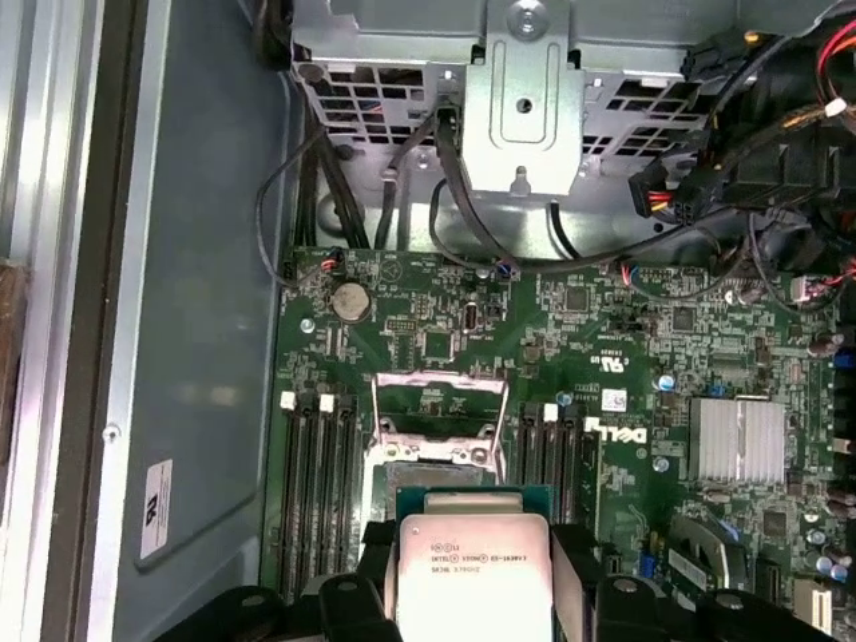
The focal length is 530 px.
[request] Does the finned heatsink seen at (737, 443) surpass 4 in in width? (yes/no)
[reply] No
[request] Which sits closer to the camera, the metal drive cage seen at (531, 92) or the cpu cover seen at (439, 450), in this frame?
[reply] The metal drive cage
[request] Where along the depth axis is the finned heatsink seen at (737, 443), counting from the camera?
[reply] 10.7 in
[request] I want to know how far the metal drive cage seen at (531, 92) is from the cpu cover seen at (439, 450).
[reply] 6.9 in
